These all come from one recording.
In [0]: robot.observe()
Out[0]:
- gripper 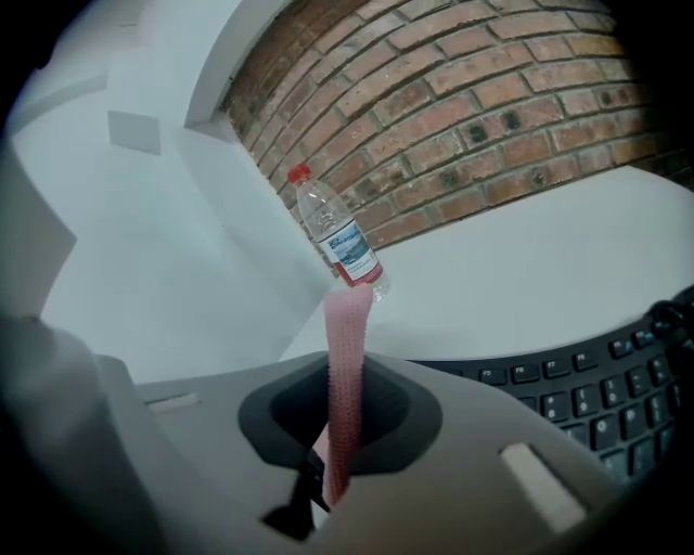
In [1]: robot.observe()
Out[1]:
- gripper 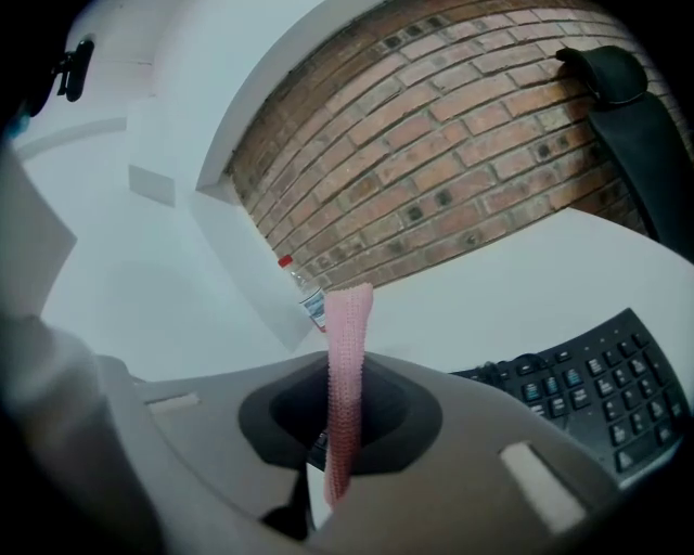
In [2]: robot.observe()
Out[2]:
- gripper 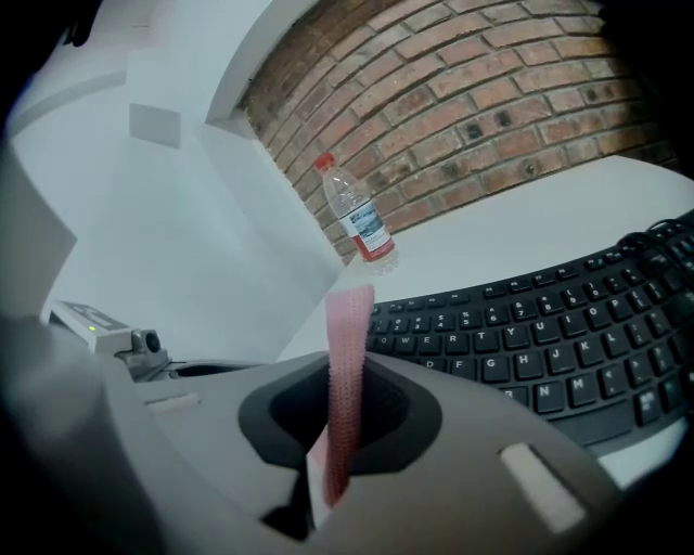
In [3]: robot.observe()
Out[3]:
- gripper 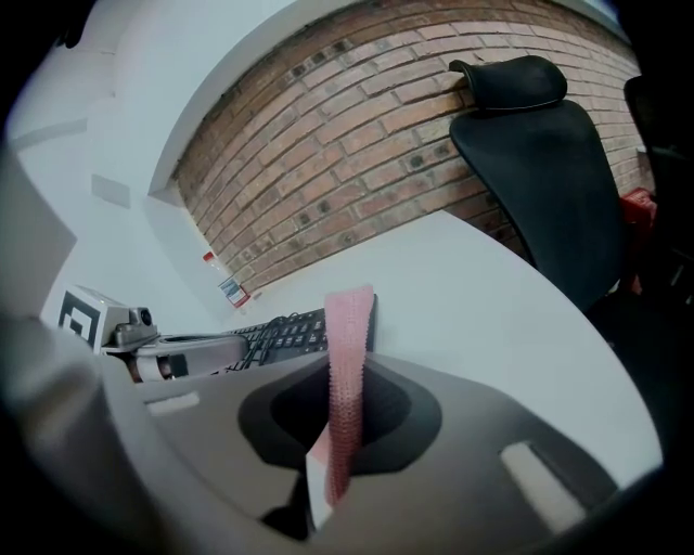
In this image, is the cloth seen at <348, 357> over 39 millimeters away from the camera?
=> Yes.
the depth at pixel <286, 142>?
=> 390 millimeters.
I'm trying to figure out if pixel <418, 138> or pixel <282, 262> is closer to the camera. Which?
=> Pixel <418, 138>.
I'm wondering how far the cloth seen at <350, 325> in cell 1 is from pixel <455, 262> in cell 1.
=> 380 millimeters.
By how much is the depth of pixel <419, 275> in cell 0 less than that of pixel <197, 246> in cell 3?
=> 348 millimeters.
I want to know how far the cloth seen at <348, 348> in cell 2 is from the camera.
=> 83 millimeters.
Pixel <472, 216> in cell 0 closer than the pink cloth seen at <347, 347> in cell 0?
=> No.
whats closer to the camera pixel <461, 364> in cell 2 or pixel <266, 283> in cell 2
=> Pixel <461, 364> in cell 2.
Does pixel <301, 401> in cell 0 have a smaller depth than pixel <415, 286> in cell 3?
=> Yes.
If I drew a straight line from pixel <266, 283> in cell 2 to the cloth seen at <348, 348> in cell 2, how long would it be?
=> 396 millimeters.
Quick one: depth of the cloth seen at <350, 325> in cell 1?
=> 89 millimeters.
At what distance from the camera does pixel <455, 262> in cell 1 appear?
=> 357 millimeters.
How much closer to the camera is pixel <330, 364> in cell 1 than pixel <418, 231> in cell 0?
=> 281 millimeters.
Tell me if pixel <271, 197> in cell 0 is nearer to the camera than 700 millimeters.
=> Yes.
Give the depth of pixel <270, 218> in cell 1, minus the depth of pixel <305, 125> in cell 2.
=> 191 millimeters.
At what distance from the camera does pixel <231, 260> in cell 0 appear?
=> 362 millimeters.
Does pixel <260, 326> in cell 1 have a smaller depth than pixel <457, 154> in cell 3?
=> No.
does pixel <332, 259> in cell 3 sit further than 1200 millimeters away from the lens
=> No.
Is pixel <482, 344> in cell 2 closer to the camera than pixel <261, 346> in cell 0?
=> Yes.
